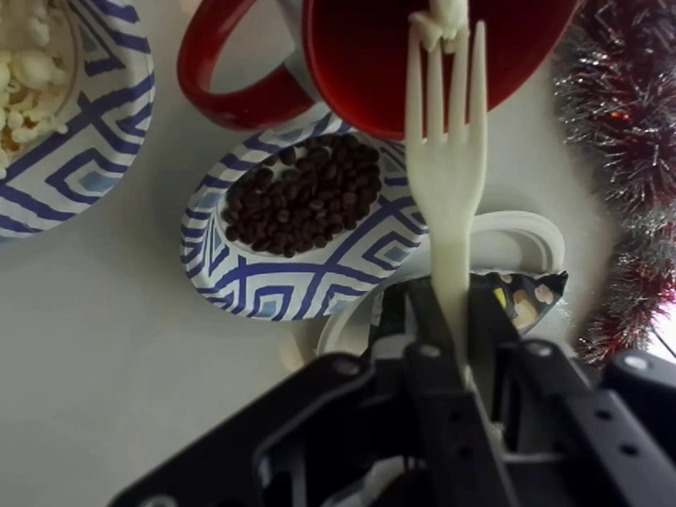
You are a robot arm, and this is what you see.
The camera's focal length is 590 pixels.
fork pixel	(x=448, y=175)
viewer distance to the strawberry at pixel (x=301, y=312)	Strawberry not visible
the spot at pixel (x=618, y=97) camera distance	35 centimeters
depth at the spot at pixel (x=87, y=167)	25 centimeters
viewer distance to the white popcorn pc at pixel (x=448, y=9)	16 centimeters
